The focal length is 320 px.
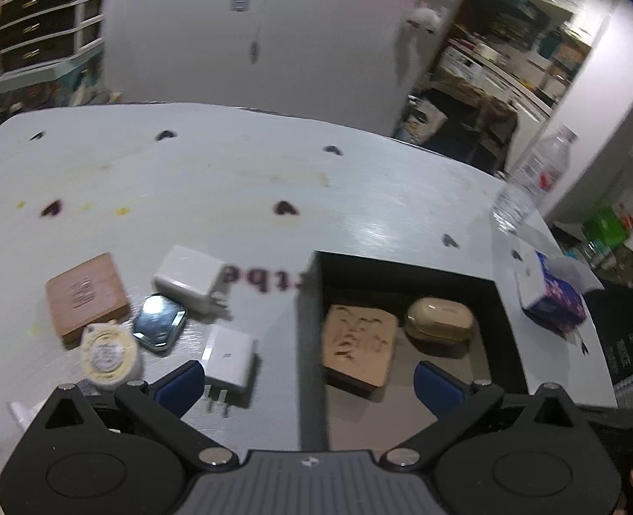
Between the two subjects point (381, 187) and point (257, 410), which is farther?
point (381, 187)

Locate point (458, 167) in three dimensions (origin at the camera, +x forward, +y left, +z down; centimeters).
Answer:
(58.6, -28.8, -19.0)

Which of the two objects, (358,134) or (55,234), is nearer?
(55,234)

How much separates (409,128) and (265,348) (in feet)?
3.516

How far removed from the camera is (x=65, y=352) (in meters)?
0.195

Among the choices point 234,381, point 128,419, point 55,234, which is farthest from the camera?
point 55,234

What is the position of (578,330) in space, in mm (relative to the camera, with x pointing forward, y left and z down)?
(401, -458, 112)

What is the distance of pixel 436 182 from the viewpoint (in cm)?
51.0

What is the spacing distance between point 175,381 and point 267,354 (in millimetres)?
151

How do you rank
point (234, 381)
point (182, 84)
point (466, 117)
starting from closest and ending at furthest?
point (234, 381) < point (182, 84) < point (466, 117)

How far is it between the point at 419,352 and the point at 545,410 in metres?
0.225

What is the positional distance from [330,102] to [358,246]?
2.900 feet

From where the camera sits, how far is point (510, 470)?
45mm

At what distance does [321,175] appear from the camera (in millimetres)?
424

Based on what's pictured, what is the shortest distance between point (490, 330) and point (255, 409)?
9.27 inches

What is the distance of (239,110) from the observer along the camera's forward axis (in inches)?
19.19

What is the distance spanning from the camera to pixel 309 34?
0.849m

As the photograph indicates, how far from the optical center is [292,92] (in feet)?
3.300

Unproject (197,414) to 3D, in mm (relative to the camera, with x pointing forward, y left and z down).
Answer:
(204, 89, 115)

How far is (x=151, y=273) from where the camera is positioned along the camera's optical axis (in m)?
0.266

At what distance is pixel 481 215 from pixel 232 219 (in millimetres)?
408

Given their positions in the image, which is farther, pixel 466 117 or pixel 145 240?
pixel 466 117

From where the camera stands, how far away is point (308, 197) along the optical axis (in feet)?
1.273
